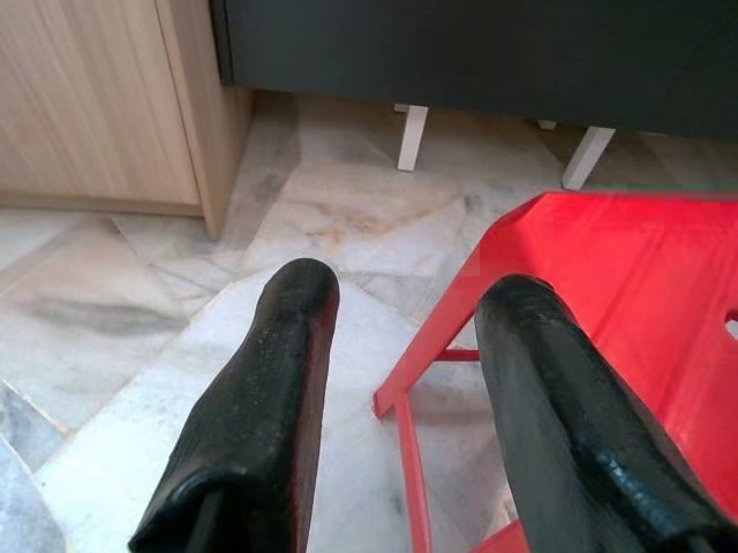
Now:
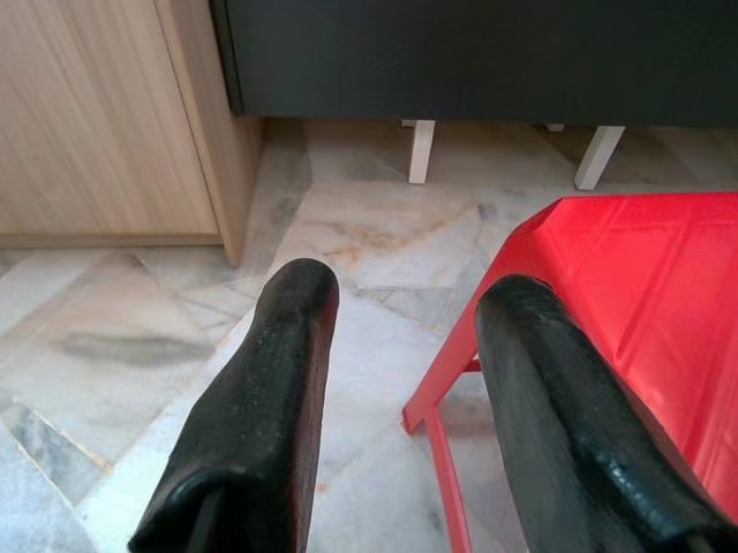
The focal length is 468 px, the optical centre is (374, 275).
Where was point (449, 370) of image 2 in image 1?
[421, 358]
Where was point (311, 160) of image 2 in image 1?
[301, 138]
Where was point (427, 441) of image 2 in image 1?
[395, 427]
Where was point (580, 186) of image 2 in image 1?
[568, 185]
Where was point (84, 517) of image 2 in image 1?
[43, 484]
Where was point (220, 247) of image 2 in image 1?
[201, 219]
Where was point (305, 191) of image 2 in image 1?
[291, 169]
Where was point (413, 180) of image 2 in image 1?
[402, 166]
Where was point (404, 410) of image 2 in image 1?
[375, 395]
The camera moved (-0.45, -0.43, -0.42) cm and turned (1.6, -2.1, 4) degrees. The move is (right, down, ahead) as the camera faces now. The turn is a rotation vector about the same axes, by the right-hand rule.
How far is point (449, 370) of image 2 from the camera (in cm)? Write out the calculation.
In image 1: (421, 358)
Lens distortion: small
Without the rotation = (421, 358) rotated by (-1.6, 2.1, -4) degrees = (445, 368)
Shift in x = 445 - 449 = -4 px, too small to triangulate
Depth by eye ≈ 52.5 cm
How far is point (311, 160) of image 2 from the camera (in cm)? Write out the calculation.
In image 1: (301, 138)
Lens distortion: small
Without the rotation = (301, 138) rotated by (-1.6, 2.1, -4) degrees = (310, 158)
Shift in y = 158 - 160 = -2 px, too small to triangulate
Depth by eye ≈ 111.4 cm
